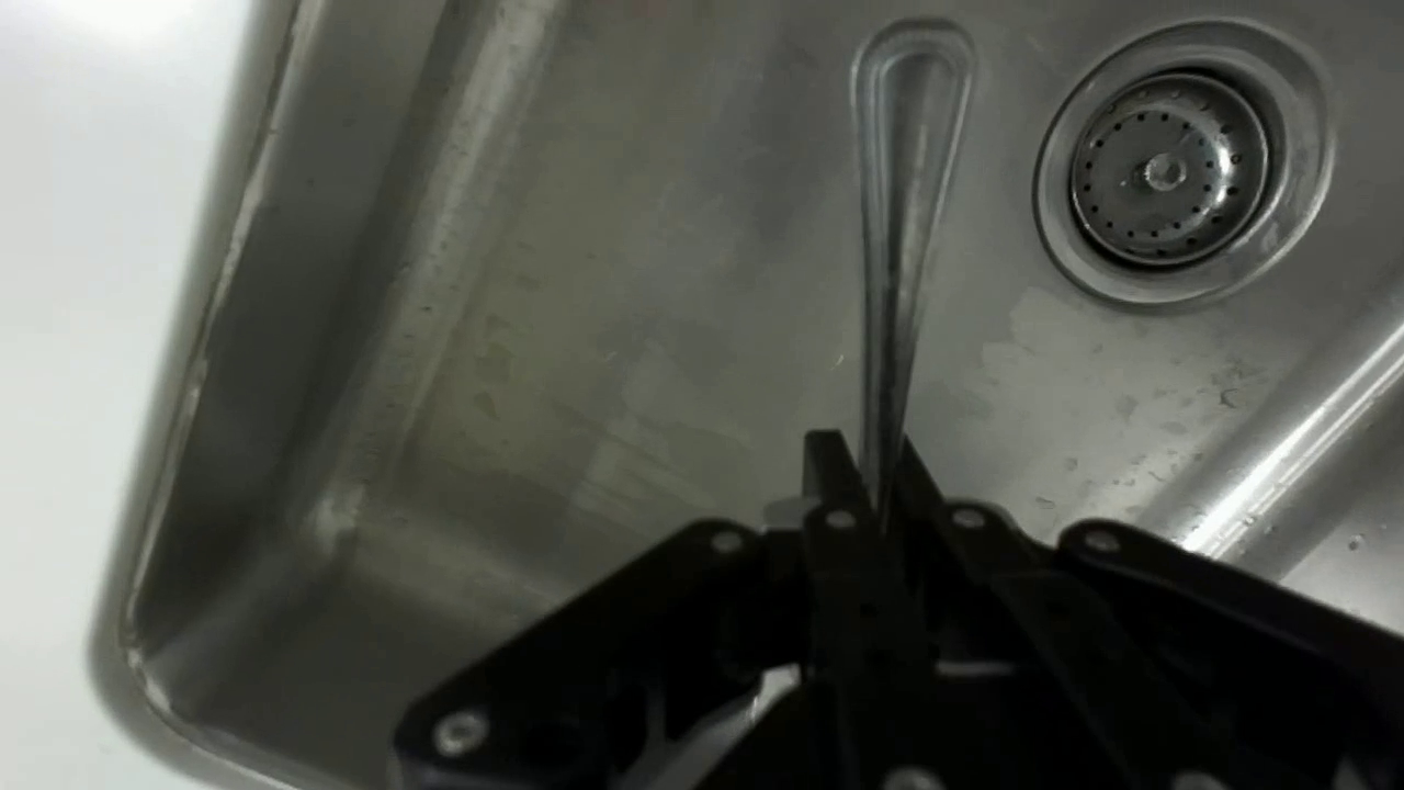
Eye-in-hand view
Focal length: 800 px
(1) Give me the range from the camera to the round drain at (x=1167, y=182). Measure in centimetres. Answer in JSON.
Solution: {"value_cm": 34}
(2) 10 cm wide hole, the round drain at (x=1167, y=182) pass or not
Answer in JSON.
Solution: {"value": true}
